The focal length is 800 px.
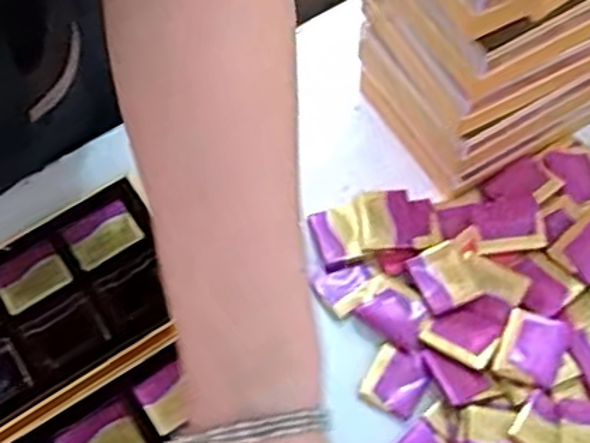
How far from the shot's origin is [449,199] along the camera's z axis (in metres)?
0.518

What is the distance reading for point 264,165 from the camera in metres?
0.309

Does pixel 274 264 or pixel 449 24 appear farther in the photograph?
pixel 449 24

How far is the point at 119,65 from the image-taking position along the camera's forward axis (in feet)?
1.129

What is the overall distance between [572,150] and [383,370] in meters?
0.190

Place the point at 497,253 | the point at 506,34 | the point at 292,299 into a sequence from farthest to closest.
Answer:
1. the point at 497,253
2. the point at 506,34
3. the point at 292,299

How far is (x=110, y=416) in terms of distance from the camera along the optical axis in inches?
16.51

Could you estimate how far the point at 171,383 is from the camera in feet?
1.390

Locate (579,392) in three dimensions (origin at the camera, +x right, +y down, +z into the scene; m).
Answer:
(0.154, 0.094, 0.443)

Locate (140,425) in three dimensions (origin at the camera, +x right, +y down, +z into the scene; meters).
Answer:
(-0.082, 0.108, 0.418)

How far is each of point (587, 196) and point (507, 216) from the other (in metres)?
0.054

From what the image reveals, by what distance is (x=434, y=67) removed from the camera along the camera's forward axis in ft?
1.459

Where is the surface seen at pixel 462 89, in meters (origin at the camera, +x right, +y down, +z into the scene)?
(0.086, -0.068, 0.427)

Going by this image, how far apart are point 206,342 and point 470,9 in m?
0.206

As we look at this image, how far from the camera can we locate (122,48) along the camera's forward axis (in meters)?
0.340

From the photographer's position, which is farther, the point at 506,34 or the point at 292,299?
the point at 506,34

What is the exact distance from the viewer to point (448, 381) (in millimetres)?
446

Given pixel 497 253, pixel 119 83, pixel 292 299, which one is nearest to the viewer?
pixel 292 299

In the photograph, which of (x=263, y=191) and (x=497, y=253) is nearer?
(x=263, y=191)

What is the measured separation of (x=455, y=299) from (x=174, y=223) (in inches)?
8.28

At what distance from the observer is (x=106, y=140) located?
524 millimetres

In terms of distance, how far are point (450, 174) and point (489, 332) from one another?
10.0cm

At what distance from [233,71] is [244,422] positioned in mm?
132
